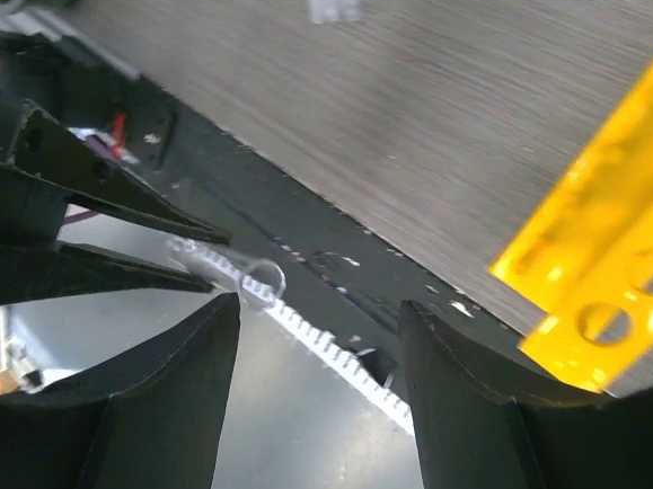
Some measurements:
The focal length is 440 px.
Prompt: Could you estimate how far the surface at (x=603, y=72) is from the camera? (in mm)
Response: Close to 255 mm.

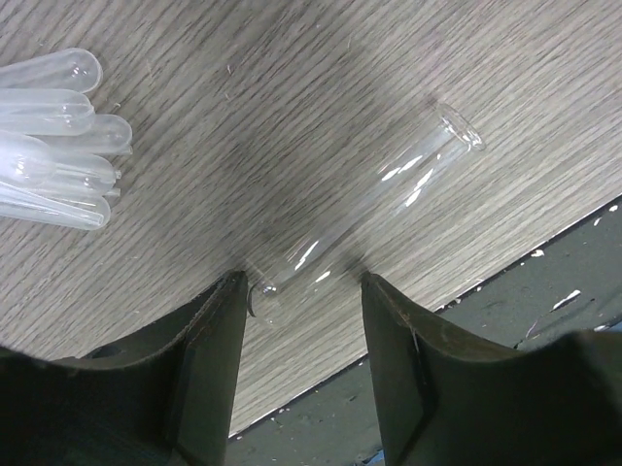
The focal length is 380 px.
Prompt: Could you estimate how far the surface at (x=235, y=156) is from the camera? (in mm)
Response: Close to 130 mm.

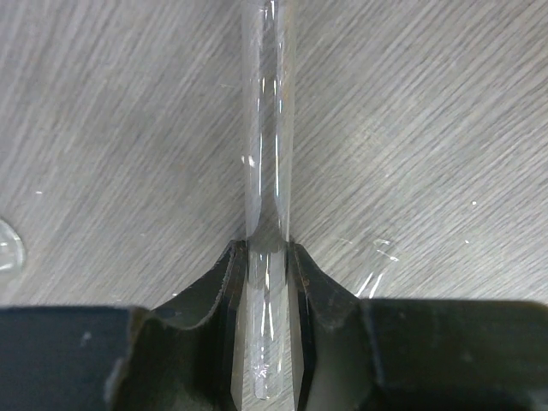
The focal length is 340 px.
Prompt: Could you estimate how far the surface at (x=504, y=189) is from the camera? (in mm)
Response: Close to 137 mm.

